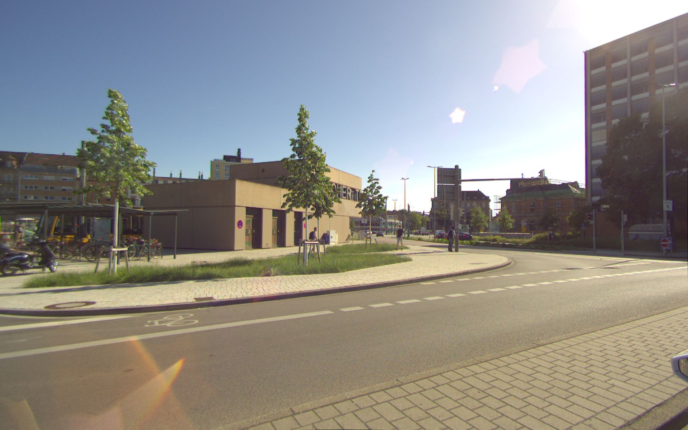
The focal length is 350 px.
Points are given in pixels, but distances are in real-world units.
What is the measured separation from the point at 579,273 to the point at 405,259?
717 centimetres

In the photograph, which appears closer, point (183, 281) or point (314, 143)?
point (183, 281)

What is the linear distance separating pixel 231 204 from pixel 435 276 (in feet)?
53.3

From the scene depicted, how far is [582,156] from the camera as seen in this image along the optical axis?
73854 mm

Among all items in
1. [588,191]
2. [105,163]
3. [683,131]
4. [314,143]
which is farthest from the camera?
[588,191]

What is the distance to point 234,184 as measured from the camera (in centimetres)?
2326

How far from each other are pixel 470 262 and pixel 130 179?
12.5m

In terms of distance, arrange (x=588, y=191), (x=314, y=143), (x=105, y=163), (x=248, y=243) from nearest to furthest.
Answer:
(x=105, y=163)
(x=314, y=143)
(x=248, y=243)
(x=588, y=191)

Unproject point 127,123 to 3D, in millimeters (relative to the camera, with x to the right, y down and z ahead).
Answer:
(-7342, -3039, 11841)

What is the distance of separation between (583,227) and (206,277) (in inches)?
2750

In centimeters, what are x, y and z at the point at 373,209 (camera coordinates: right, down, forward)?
(201, -57, 2641)

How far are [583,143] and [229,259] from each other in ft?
265

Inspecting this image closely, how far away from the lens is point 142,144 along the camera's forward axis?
11804 mm

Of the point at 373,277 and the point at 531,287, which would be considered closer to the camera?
the point at 531,287

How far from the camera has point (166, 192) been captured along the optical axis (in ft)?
84.5

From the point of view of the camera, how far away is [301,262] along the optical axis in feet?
40.4

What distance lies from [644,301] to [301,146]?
10.8m

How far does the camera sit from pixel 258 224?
25713mm

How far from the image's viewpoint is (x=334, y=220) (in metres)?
36.8

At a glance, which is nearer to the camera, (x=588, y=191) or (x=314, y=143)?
(x=314, y=143)

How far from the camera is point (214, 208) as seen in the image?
23926 millimetres

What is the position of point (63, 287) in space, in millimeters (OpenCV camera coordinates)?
(-7085, 1685, 8816)

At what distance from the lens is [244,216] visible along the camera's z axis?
2436 cm
